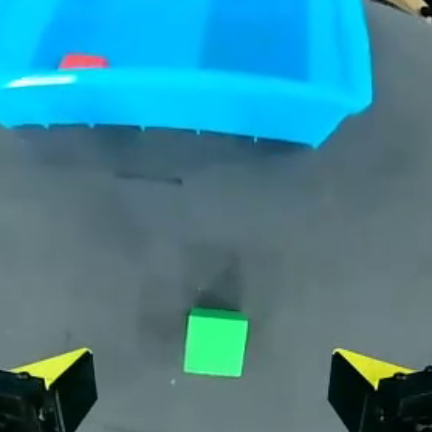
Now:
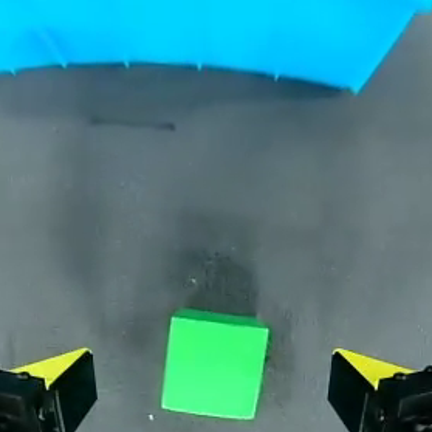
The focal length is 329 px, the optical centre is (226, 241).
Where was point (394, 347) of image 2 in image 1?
[340, 334]
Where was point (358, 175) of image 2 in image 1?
[315, 213]
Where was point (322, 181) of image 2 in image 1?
[288, 219]
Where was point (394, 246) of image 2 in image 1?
[340, 263]
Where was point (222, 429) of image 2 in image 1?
[221, 391]
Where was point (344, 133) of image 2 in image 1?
[306, 181]
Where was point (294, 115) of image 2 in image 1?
[269, 168]
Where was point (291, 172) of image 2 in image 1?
[266, 213]
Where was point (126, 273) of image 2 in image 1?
[152, 286]
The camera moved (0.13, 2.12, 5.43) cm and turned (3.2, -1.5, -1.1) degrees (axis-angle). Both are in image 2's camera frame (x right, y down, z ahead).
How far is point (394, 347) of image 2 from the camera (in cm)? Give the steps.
Same point in image 1: (340, 334)
Lens distortion: too large to triangulate
Estimated depth ~ 11.4 cm
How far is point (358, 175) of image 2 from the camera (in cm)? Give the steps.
Same point in image 1: (315, 213)
Lens distortion: too large to triangulate
Estimated depth ~ 12.2 cm
